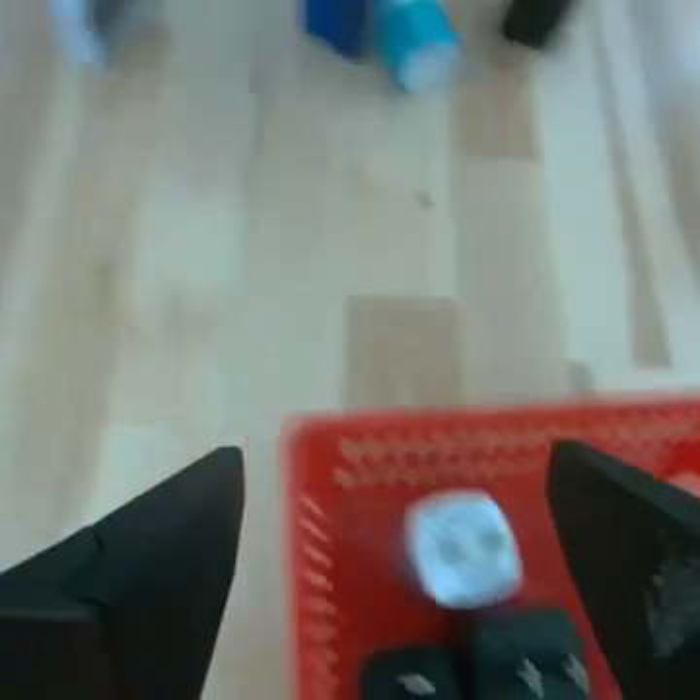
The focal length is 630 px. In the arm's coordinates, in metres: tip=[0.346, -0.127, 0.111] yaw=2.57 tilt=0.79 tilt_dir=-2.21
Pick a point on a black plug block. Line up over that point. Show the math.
Black plug block: pixel (525, 642)
Going straight down, the gripper lands at: (353, 559)
Offset right in the picture ≈ 0.045 m
Offset up in the picture ≈ -0.027 m
Picture right, in the arm's axes = (cos(yaw), sin(yaw)) = (cos(2.57), sin(2.57)) = (-0.841, 0.541)
Picture up, in the arm's axes = (-sin(yaw), cos(yaw)) = (-0.541, -0.841)
Move = offset right × picture right + offset up × picture up = 0.045 × (-0.841, 0.541) + (-0.027) × (-0.541, -0.841) = (-0.023, 0.047) m
Target = tip + move = (0.346, -0.127) + (-0.023, 0.047) = (0.323, -0.080) m
Distance to move = √((-0.023)² + 0.047²) = 0.052 m
Already lined up (within 0.02 m)? 0.052 ≥ 0.02, so no
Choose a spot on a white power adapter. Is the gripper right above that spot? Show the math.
White power adapter: pixel (461, 537)
Going straight down, the gripper lands at: (353, 559)
Offset right in the picture ≈ 0.029 m
Offset up in the picture ≈ 0.002 m
Picture right, in the arm's axes = (cos(yaw), sin(yaw)) = (cos(2.57), sin(2.57)) = (-0.841, 0.541)
Picture up, in the arm's axes = (-sin(yaw), cos(yaw)) = (-0.541, -0.841)
Move = offset right × picture right + offset up × picture up = 0.029 × (-0.841, 0.541) + 0.002 × (-0.541, -0.841) = (-0.025, 0.014) m
Target = tip + move = (0.346, -0.127) + (-0.025, 0.014) = (0.321, -0.113) m
Distance to move = √((-0.025)² + 0.014²) = 0.029 m
Lined up (within 0.02 m)? 0.029 ≥ 0.02, so no
